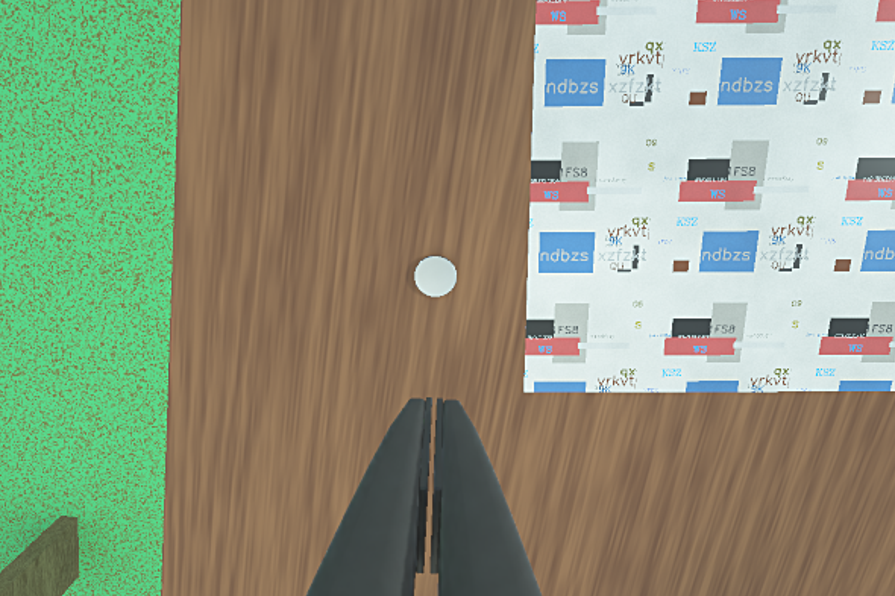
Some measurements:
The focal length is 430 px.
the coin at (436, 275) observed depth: 8.1 inches
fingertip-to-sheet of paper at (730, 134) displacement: Right: 5.2 inches, up: 2.9 inches and forward: 4.3 inches
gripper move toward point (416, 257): Left: 0.4 inches, up: 0.6 inches and forward: 4.4 inches
